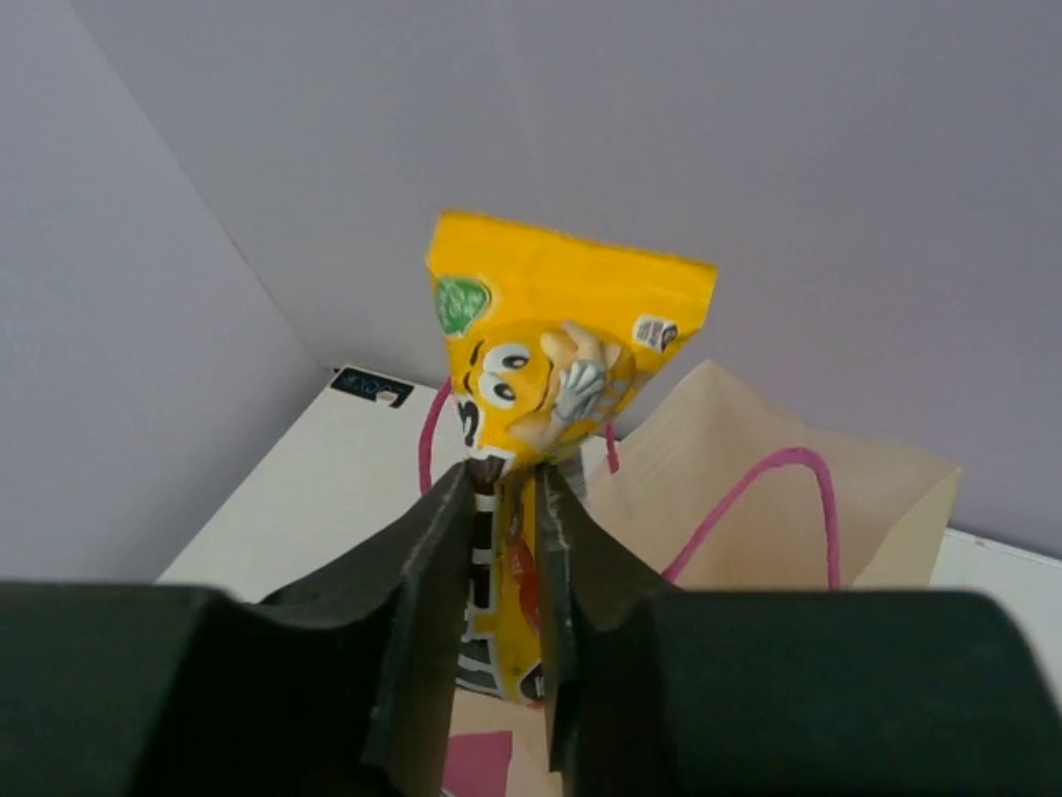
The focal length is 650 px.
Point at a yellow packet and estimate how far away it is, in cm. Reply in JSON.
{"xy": [558, 322], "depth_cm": 13.2}
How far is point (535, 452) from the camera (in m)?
0.134
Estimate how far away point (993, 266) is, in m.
0.327
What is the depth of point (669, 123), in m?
0.359
